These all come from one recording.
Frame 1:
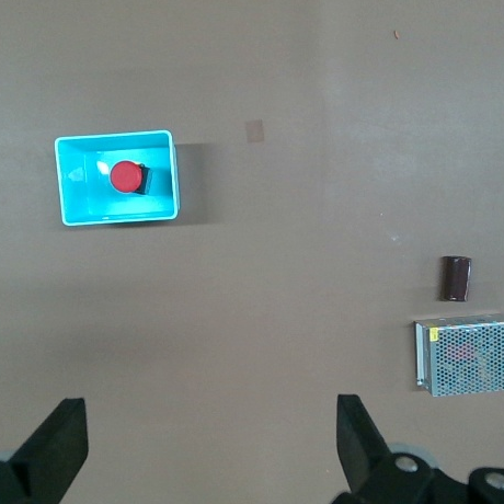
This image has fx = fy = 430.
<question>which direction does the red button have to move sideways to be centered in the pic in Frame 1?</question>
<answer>Right.</answer>
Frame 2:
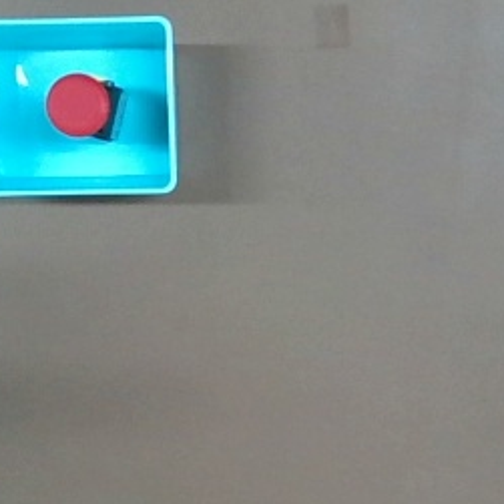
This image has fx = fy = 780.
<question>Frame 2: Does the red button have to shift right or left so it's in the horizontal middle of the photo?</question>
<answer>Right.</answer>
